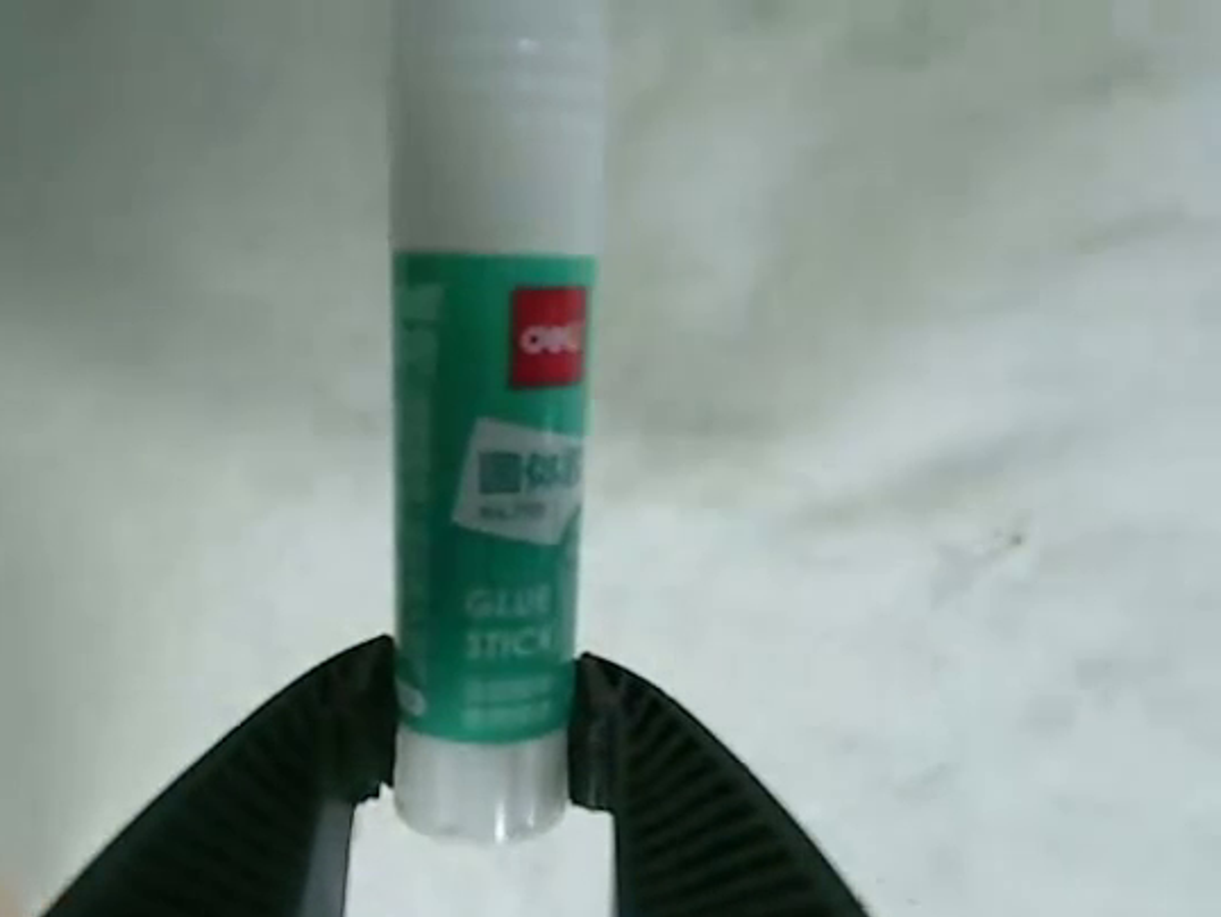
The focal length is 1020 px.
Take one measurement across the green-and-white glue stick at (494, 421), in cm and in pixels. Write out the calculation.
True size ~ 2.0 cm
Opposite edges: (398, 421), (584, 421)
Size in the image = 584 - 398 = 186 px
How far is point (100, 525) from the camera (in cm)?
16.2
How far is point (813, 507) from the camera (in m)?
0.141
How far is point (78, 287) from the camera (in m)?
0.143
